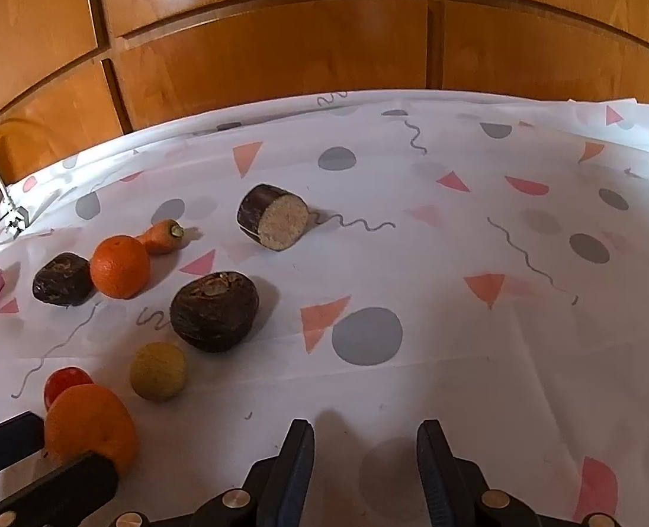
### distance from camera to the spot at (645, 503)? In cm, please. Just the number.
7.3

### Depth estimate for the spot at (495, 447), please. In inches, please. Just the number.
4.3

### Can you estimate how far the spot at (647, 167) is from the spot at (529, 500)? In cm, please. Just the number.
38.4

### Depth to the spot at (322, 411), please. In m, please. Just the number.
0.131

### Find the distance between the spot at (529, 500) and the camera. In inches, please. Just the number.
3.6

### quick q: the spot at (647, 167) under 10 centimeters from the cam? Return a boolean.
false

